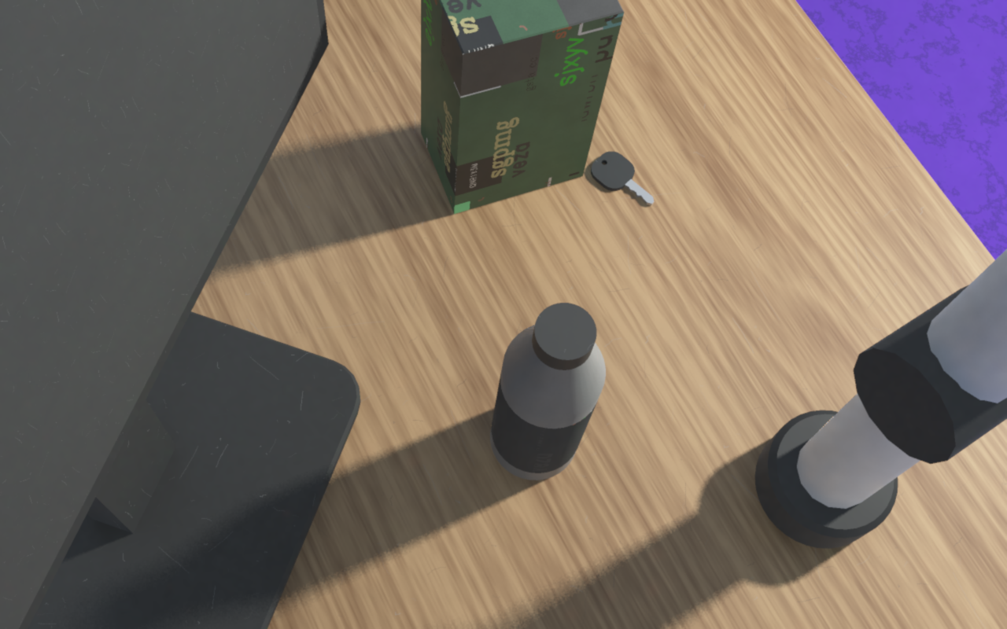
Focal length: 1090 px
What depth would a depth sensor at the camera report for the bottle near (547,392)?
Approximately 54.2 cm.
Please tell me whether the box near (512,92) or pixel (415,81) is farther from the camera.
That's pixel (415,81).
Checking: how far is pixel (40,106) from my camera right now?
I'd estimate 36.2 cm.
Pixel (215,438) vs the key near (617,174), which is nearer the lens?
Pixel (215,438) is nearer.
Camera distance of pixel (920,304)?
Pixel (920,304) sits about 72.4 cm away.
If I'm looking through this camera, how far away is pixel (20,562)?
Estimated at 46.1 cm.
